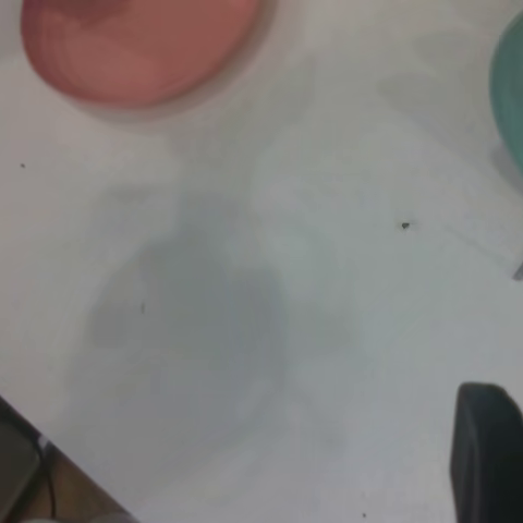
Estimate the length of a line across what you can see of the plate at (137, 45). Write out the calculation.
Physical size ~ 16.5 cm
Edge pixels: (26, 54), (234, 54)
Size in the image = 234 - 26 = 208 px
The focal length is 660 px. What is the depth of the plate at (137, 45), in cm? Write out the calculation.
Distance from the camera = focal length * physical size / size in the image = 660 * 16.5 / 208 = 52.4 cm
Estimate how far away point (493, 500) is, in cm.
8.3
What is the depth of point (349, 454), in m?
0.388
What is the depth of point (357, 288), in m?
0.415
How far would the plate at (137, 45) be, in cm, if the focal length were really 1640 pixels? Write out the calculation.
Distance from the camera = focal length * physical size / size in the image = 1640 * 16.5 / 208 = 130.1 cm
